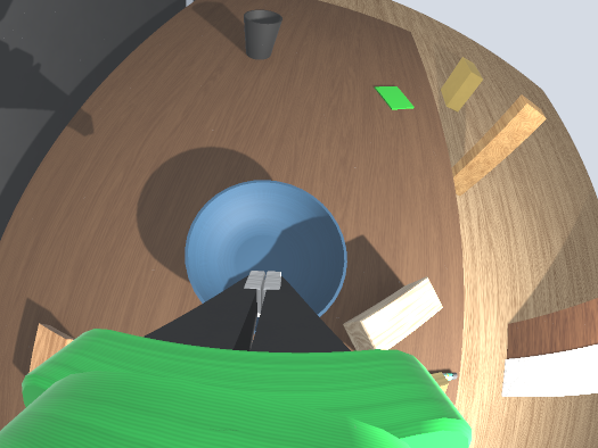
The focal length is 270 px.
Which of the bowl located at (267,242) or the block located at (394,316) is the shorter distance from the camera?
block
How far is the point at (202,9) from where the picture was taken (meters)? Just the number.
0.511
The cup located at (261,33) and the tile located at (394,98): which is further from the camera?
tile
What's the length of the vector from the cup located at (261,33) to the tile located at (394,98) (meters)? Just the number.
0.279
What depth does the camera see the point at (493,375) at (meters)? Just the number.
1.035
